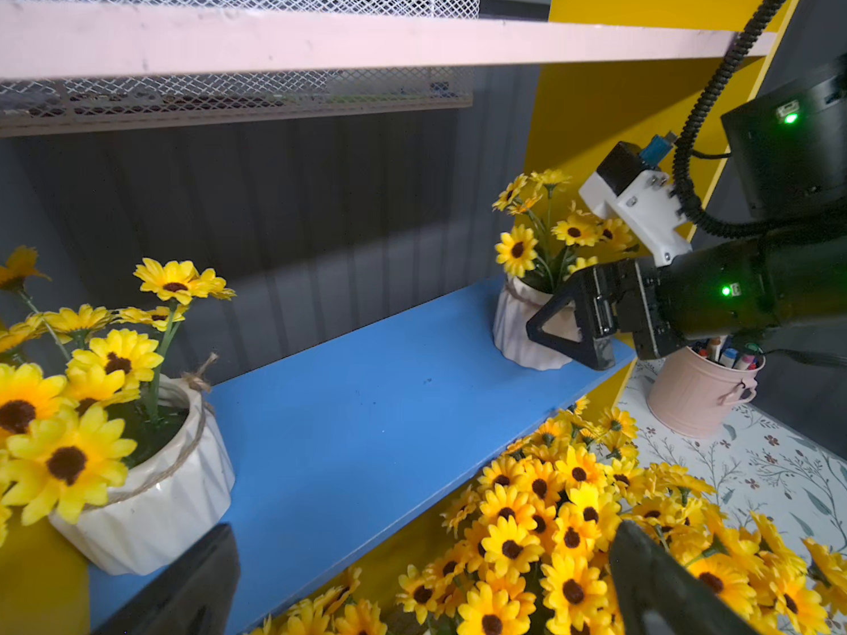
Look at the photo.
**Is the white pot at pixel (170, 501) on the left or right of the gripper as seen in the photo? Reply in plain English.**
I'm going with left.

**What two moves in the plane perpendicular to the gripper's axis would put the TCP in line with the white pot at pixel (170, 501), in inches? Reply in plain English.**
The in-plane displacement from the gripper axis to the white pot at pixel (170, 501) amounts to 5.7 in to the left and 3.8 in down.

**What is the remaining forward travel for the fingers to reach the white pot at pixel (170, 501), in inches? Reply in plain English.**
3.5 in in the pointing direction.

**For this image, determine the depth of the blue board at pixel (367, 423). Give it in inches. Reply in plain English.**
The camera is 13.0 in from the blue board at pixel (367, 423).

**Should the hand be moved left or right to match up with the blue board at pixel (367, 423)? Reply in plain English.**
Left, no doubt.

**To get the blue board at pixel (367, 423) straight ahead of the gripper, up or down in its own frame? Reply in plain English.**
In the tool frame, the vertical direction toward the blue board at pixel (367, 423) is down.

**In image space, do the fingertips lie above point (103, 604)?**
Yes.

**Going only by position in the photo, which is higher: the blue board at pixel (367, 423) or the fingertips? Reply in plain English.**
The blue board at pixel (367, 423) is higher in the photo.

